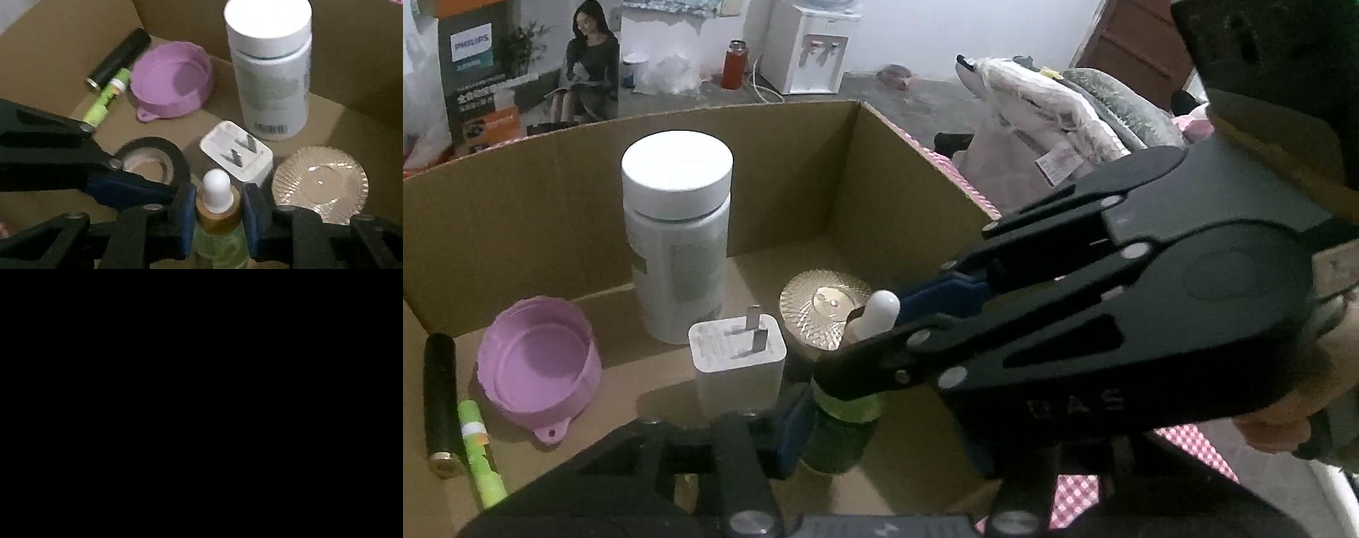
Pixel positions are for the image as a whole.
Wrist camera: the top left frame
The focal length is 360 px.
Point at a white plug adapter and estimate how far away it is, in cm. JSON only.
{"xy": [236, 152], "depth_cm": 22.5}
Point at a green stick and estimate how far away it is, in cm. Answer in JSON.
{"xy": [107, 102], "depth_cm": 32.8}
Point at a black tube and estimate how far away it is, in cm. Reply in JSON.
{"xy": [119, 57], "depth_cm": 34.3}
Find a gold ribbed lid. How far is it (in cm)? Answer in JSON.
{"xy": [320, 186], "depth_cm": 20.8}
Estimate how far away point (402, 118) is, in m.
0.257
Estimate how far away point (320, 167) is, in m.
0.215
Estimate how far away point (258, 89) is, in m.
0.236
